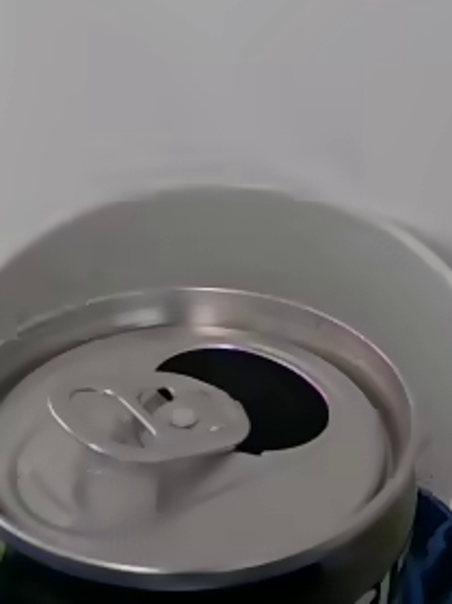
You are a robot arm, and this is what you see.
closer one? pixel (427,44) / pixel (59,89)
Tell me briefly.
Pixel (427,44) is the nearer one.
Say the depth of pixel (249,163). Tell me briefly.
The camera is 39.1 centimetres from pixel (249,163).
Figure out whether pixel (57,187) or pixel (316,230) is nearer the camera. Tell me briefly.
Pixel (316,230), I think.
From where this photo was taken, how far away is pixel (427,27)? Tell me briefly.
30.4 centimetres from the camera.
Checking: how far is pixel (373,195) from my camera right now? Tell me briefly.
Close to 35.9 centimetres.
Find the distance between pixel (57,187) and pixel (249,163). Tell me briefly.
About 15.2 centimetres.
